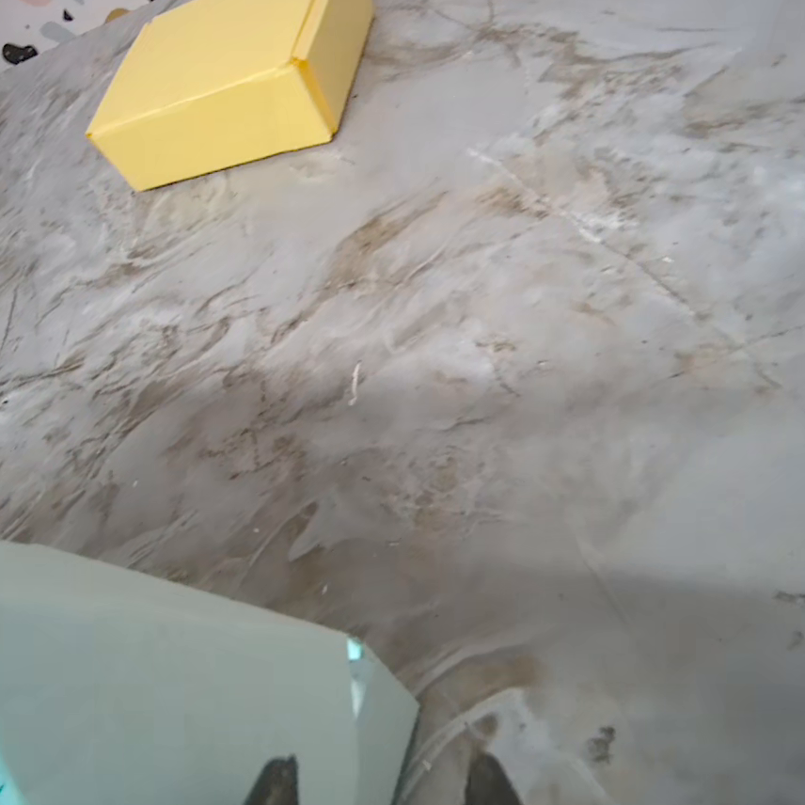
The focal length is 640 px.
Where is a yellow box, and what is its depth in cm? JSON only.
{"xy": [235, 76], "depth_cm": 32.4}
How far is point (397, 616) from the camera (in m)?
0.20
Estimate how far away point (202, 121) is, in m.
0.34
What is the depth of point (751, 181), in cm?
21.5
